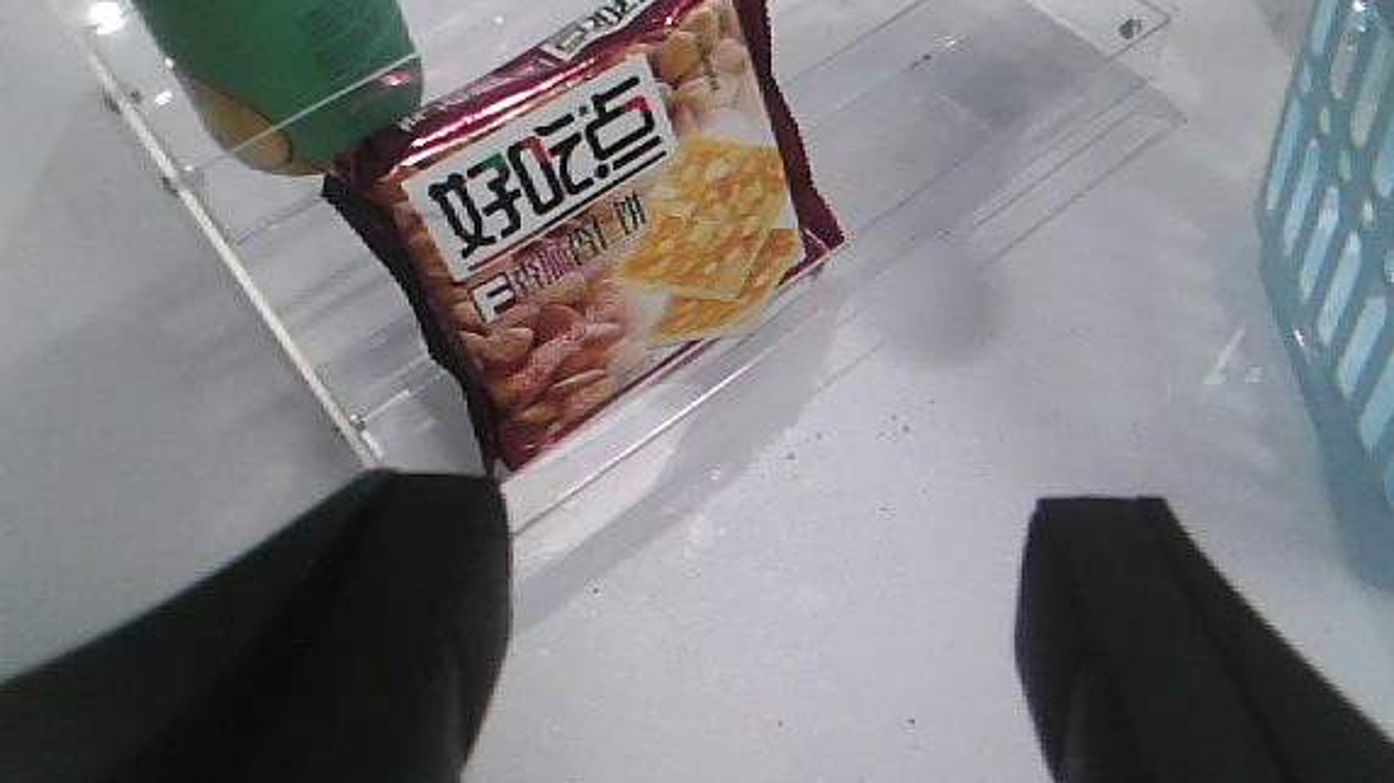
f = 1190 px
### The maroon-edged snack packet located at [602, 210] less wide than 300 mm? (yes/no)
yes

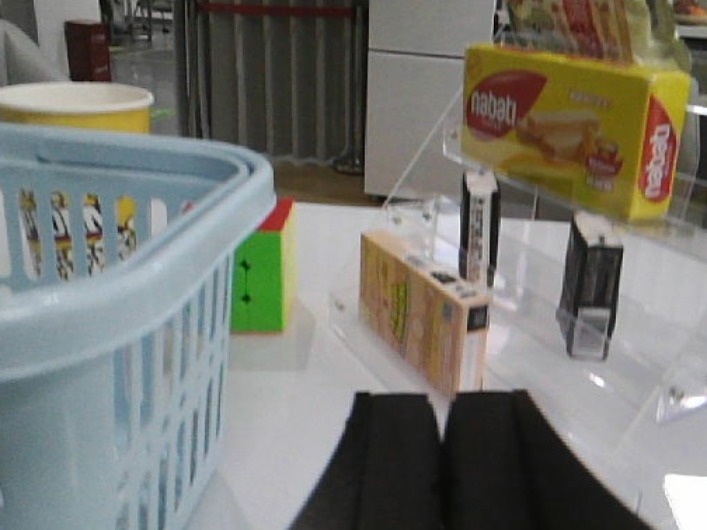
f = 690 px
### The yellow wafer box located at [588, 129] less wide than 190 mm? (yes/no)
yes

